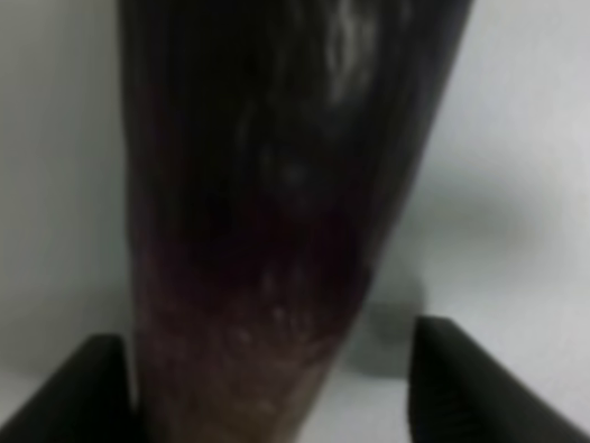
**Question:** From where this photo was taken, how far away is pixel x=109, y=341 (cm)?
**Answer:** 11.9 centimetres

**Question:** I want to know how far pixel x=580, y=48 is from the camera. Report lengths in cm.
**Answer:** 11.4 centimetres

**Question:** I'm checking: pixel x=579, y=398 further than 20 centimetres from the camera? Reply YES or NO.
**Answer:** NO

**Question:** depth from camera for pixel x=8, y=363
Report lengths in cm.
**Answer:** 13.0 centimetres

